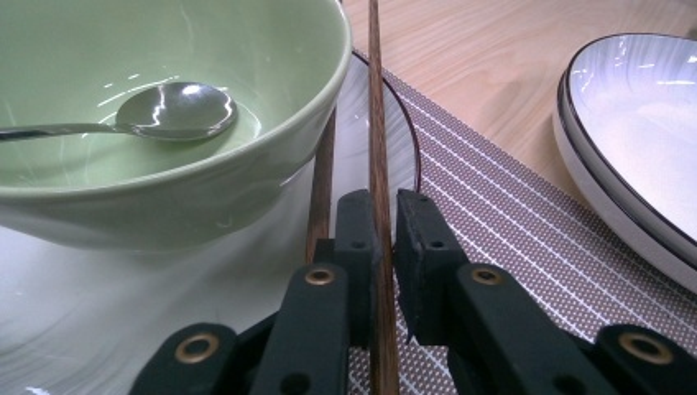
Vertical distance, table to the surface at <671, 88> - 20 millimeters.
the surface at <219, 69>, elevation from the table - 28 millimeters.
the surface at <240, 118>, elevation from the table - 16 millimeters.
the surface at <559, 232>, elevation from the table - 0 millimeters.
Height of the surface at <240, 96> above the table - 20 millimeters.
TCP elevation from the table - 38 millimeters.
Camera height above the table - 133 millimeters.
